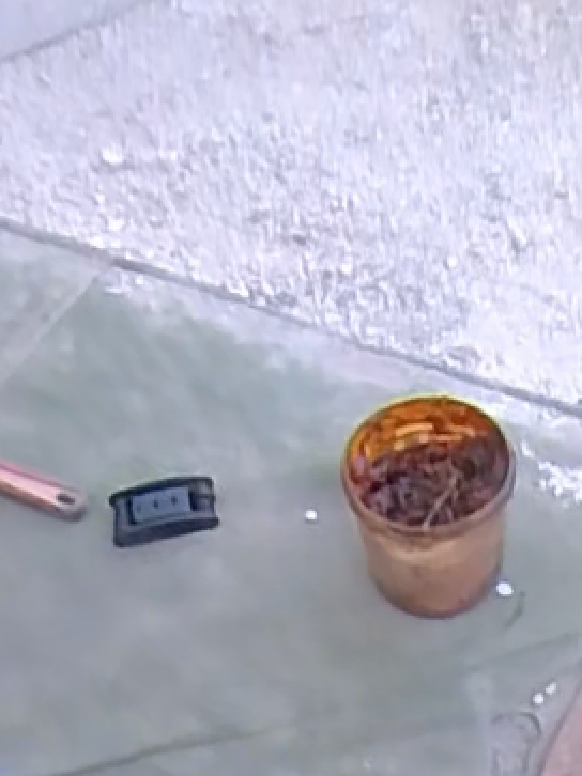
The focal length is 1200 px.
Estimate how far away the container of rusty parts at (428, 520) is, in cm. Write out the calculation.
Edges: (428, 395), (428, 618)
Real span ≈ 17.1 cm
Span in the image = 618 − 395 = 223 px
Distance = focal length × real span ÷ span in the image = 1200 × 17.1 ÷ 223 = 92.0 cm
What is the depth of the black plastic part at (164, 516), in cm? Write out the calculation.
Edges: (113, 520), (216, 498)
Real span ≈ 8.9 cm
Span in the image = √((216 − 113)² + (520 − 498)²) = 105 px
Distance = focal length × real span ÷ span in the image = 1200 × 8.9 ÷ 105 = 101.7 cm
